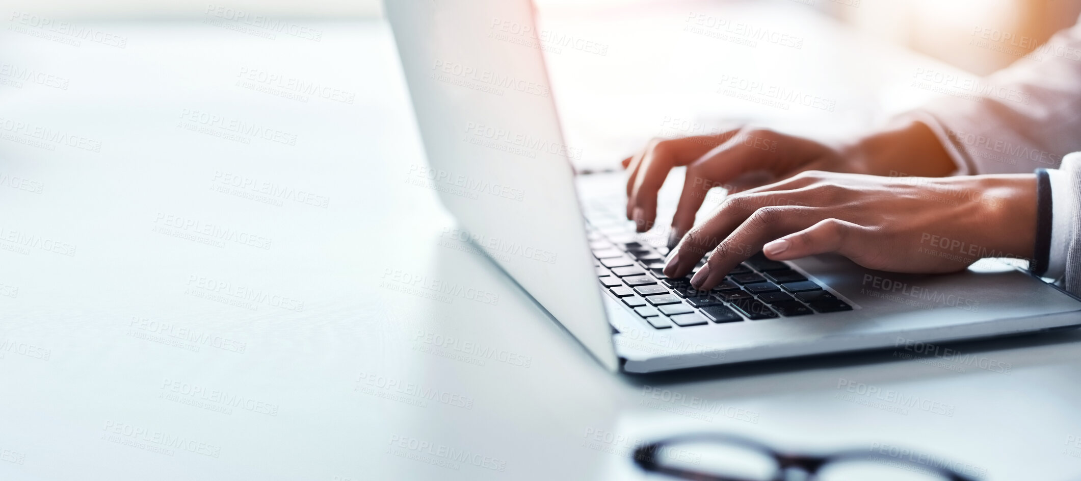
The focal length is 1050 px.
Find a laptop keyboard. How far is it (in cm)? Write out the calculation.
Position in the image: (685, 303)
Edges: (595, 259), (850, 309)
Size in the image = sqrt((850 - 595)^2 + (309 - 259)^2) = 260 px
Physical size ≈ 13.5 cm
Depth = focal length * physical size / size in the image = 1050 * 13.5 / 260 = 54.5 cm
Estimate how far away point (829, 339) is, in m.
0.484
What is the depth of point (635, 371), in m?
0.471
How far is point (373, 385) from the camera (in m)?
0.477
